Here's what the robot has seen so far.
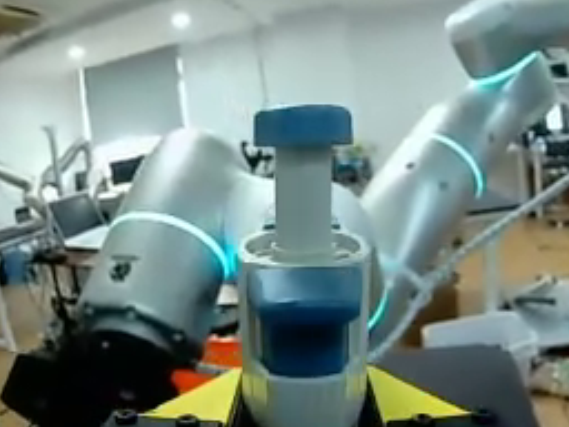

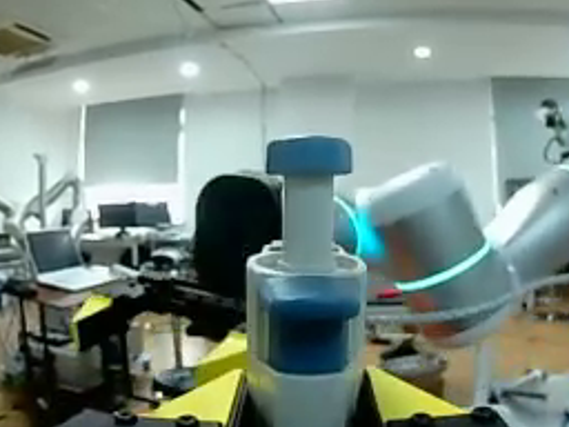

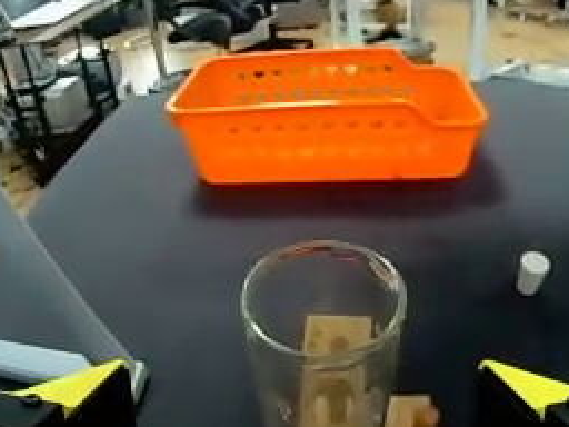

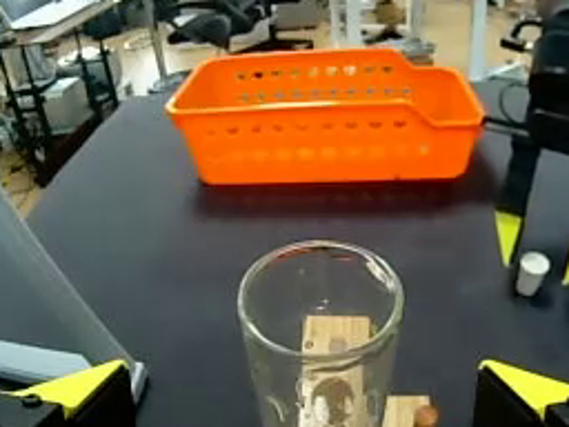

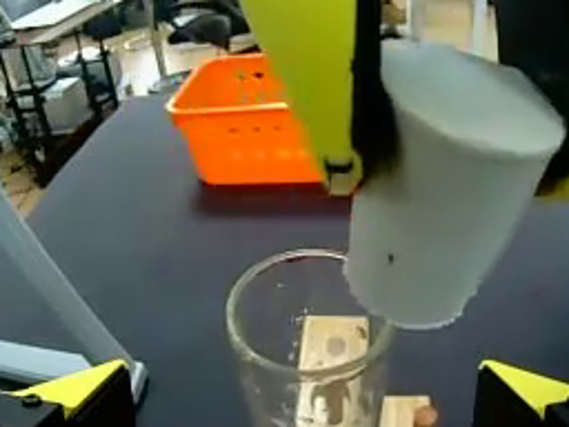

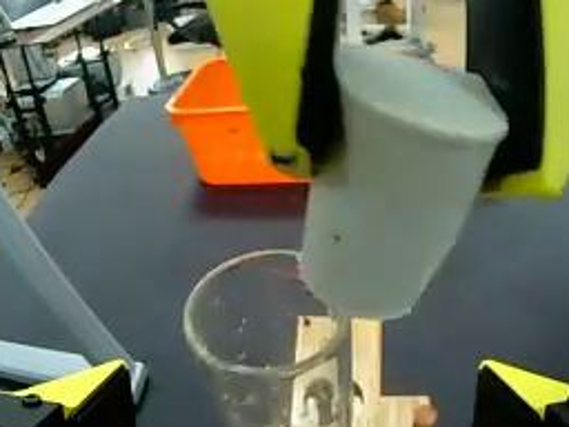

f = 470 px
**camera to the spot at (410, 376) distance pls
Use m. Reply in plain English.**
It's roughly 0.27 m from the lens.

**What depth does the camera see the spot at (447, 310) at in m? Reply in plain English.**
Looks like 0.31 m.

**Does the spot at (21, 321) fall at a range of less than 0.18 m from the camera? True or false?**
false

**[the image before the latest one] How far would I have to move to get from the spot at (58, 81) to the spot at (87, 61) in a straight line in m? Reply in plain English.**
It comes to 0.22 m.

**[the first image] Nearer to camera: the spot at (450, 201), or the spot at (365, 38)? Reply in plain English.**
The spot at (450, 201), I think.

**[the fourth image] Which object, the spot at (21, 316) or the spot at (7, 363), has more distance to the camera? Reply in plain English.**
The spot at (21, 316) sits farther back.

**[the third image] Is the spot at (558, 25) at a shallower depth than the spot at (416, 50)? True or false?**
false

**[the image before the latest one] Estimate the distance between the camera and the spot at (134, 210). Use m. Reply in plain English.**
I'd estimate 0.45 m.

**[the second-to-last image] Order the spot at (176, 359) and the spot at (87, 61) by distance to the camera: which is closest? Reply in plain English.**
The spot at (176, 359) is nearer the lens.

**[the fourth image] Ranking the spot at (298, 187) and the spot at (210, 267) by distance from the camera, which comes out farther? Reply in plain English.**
The spot at (298, 187), by depth.

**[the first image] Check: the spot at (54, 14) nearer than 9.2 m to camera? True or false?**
true

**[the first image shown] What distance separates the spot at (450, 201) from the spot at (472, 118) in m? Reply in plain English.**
Approximately 0.11 m.

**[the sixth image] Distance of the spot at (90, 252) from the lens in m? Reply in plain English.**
Approximately 0.40 m.

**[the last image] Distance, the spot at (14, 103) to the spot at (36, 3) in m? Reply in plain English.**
roughly 0.52 m

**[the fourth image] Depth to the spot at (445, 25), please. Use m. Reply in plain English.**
3.56 m from the camera.

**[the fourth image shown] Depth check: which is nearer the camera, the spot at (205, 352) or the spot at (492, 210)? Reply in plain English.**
The nearer one is the spot at (205, 352).

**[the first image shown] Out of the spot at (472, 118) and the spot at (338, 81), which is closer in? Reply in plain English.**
That's the spot at (472, 118).

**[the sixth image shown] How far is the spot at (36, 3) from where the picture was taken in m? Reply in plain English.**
1.89 m, roughly.

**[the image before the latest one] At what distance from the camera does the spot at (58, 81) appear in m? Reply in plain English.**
About 2.43 m from the camera.

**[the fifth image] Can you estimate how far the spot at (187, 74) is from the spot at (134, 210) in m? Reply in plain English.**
The distance is about 1.73 m.

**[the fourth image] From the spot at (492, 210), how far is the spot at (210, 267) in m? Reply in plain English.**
About 0.25 m apart.

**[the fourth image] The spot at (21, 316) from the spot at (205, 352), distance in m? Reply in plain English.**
Around 0.17 m.

